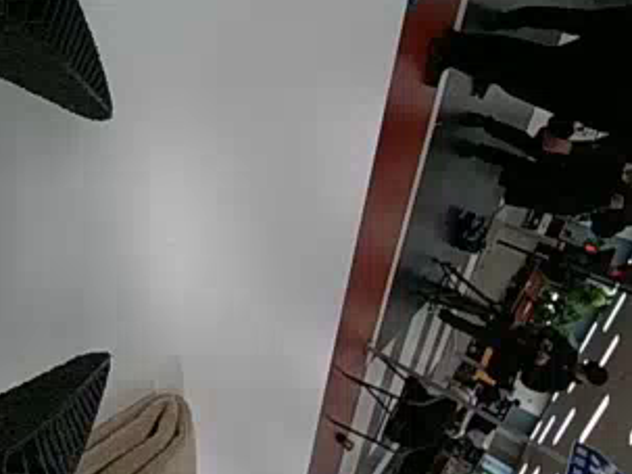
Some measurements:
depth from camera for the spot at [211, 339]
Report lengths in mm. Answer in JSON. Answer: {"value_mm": 371}
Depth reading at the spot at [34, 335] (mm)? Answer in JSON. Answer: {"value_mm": 232}
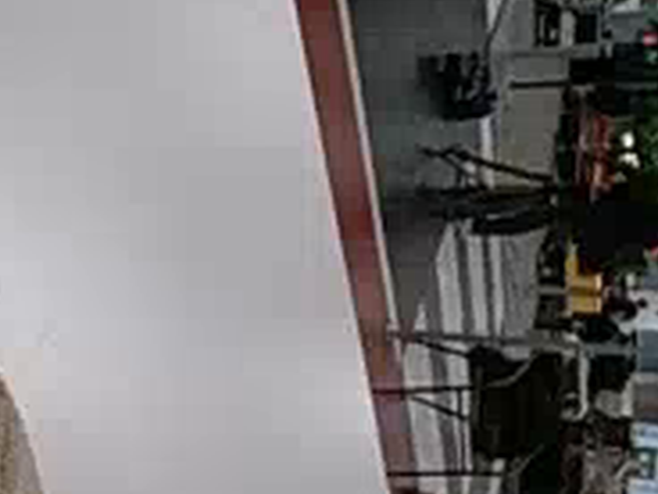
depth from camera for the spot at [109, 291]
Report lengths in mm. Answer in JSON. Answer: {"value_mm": 291}
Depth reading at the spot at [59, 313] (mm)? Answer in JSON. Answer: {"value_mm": 264}
